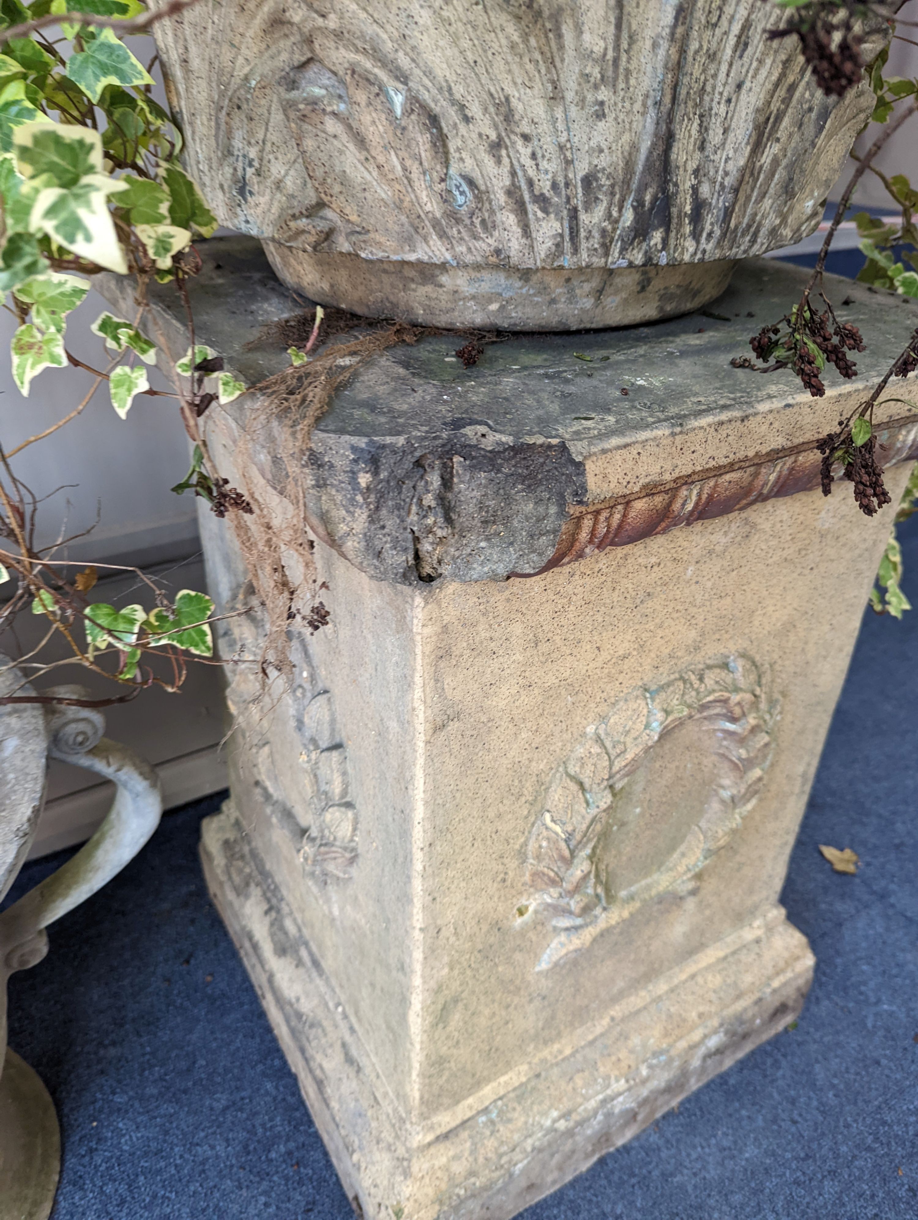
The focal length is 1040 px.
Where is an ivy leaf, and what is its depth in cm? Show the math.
Pixel: (82, 221)
Endpoints: (48, 187), (127, 269)
Apparent span = sqrt((127 - 48)^2 + (269 - 187)^2) = 114 px
True span: about 4.6 cm
Depth = focal length * true span / apparent span = 1040 * 4.6 / 114 = 42.0 cm
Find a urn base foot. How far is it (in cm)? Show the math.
Pixel: (501, 292)
Endpoints: (274, 270), (717, 295)
Apparent span = sqrt((717 - 274)^2 + (295 - 270)^2) = 444 px
True span: about 26.4 cm
Depth = focal length * true span / apparent span = 1040 * 26.4 / 444 = 61.8 cm
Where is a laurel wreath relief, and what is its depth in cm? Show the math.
Pixel: (605, 776)
Endpoints: (536, 969), (756, 666)
Apparent span = sqrt((756 - 536)^2 + (969 - 666)^2) = 374 px
True span: about 27.3 cm
Depth = focal length * true span / apparent span = 1040 * 27.3 / 374 = 75.9 cm
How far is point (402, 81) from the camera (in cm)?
49.6
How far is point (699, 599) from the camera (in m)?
0.71
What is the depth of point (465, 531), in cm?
51.0
